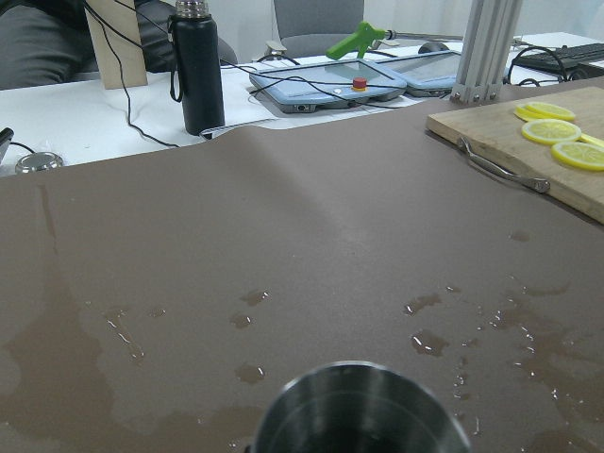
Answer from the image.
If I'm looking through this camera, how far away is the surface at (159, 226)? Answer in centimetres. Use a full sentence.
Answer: The z-distance from the camera to the surface at (159, 226) is 35.8 cm.
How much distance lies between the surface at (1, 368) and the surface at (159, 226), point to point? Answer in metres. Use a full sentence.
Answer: As the crow flies, the surface at (1, 368) to the surface at (159, 226) is 0.150 m.
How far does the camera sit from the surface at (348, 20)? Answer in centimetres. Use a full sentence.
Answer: In camera coordinates, the surface at (348, 20) has a depth of 208.8 cm.
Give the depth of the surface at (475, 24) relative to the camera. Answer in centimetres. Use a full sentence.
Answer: The surface at (475, 24) appears at a camera distance of 56.5 cm.
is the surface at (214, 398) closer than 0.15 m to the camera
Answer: no
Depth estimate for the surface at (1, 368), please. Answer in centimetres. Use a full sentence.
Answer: In camera coordinates, the surface at (1, 368) has a depth of 24.1 cm.
